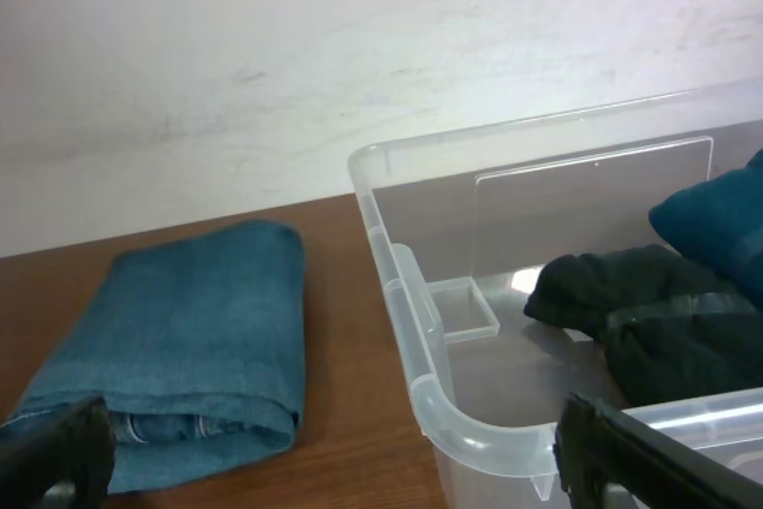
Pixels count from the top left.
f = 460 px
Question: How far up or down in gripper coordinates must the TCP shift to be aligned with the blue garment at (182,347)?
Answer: Down by 4.9in.

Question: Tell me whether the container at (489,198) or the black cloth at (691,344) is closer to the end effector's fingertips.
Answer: The black cloth.

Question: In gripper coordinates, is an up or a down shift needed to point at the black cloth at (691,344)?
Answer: Down.

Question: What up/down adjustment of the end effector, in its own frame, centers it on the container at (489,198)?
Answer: Down by 2.0in.

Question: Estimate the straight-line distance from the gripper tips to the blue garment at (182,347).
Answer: Roughly 9.8in.

